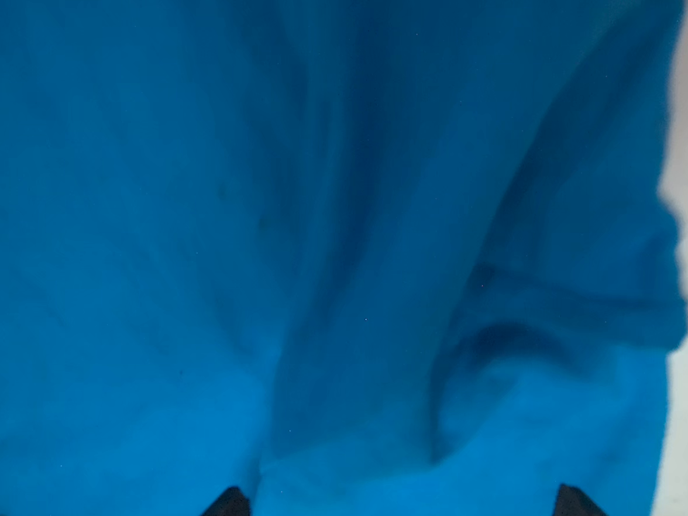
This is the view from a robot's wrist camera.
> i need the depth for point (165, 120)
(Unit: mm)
123 millimetres
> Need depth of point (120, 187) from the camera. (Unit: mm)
132 millimetres
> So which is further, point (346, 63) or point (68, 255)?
point (68, 255)
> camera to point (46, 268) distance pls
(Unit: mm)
146 millimetres
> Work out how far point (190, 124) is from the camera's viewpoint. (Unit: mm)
122 millimetres
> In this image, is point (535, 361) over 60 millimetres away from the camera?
yes
